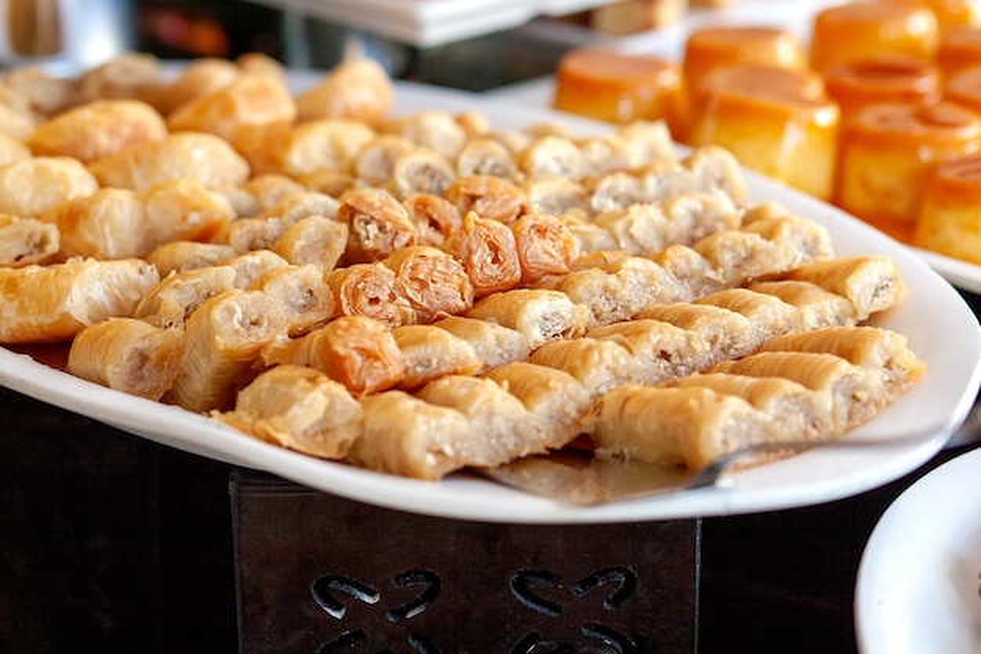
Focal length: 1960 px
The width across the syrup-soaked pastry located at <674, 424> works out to 2.6 centimetres.
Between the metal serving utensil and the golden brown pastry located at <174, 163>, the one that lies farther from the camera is the golden brown pastry.
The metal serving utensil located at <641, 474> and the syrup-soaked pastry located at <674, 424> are 2.0 centimetres apart.
